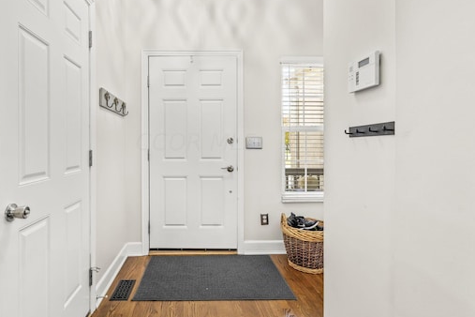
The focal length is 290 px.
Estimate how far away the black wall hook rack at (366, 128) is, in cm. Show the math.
Edges: (343, 131), (394, 128)
Actual size across the view: about 19.6 cm
Size in pixels = sqrt((394 - 343)^2 + (131 - 128)^2) = 51 px
Depth = focal length * actual size / size in pixels = 290 * 19.6 / 51 = 111.5 cm
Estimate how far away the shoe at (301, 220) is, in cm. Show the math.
Edges: (287, 218), (319, 228)
Actual size across the view: about 32.2 cm
Size in pixels = sqrt((319 - 287)^2 + (228 - 218)^2) = 34 px
Depth = focal length * actual size / size in pixels = 290 * 32.2 / 34 = 274.6 cm
